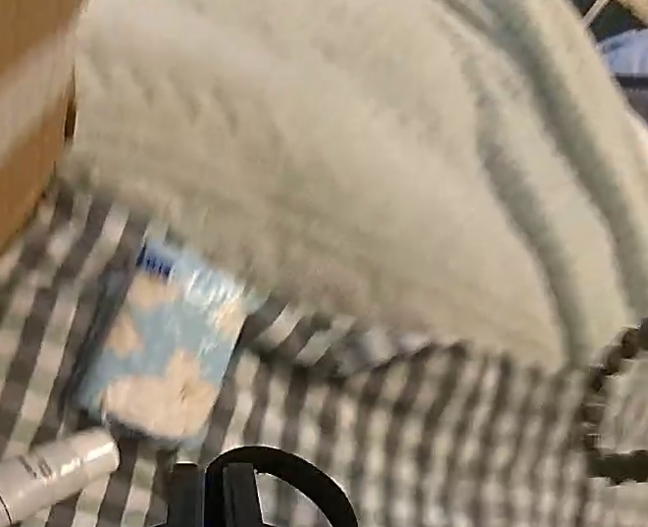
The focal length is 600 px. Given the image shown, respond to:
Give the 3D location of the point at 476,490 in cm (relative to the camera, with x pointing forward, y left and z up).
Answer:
(29.1, -8.3, -11.4)

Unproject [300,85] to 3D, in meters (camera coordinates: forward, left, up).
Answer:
(0.365, 0.012, 0.111)

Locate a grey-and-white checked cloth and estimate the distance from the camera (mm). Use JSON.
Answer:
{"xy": [424, 443], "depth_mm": 292}

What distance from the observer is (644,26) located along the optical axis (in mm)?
1741

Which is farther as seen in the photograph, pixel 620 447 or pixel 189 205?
pixel 620 447

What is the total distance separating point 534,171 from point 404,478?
9.97 inches

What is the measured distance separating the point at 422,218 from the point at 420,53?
193 millimetres

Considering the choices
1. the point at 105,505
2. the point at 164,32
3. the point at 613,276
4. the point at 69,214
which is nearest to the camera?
the point at 105,505

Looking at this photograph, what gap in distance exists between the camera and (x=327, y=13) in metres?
0.451

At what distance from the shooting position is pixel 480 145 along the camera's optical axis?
42.8cm

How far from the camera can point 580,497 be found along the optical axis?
0.310 m

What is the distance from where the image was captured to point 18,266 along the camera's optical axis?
23.1 centimetres

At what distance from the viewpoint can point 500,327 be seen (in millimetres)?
336

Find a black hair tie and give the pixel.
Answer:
(331, 492)

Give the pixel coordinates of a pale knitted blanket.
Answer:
(326,99)

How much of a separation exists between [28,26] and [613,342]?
0.382 m

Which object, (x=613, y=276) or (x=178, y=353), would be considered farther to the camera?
(x=613, y=276)

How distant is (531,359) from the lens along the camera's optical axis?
1.099 feet

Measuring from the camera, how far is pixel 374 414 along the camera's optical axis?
28.8 cm

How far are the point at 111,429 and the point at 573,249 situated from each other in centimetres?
32.0
